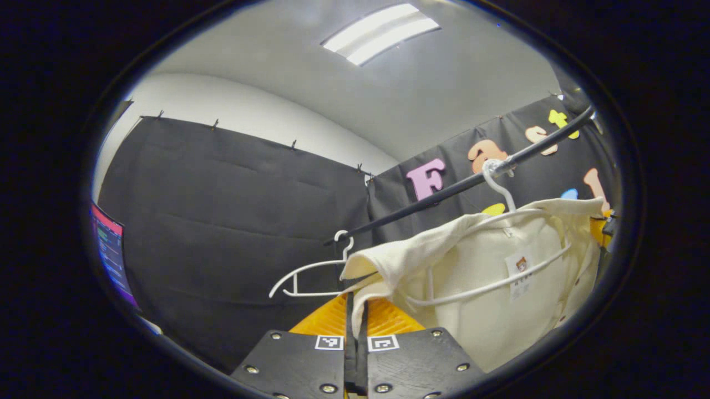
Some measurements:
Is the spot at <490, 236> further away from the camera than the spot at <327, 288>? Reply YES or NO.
NO.
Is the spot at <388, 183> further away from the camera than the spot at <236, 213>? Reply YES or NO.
YES.
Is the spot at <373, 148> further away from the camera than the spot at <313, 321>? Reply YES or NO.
YES.
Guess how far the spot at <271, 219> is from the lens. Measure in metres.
0.871
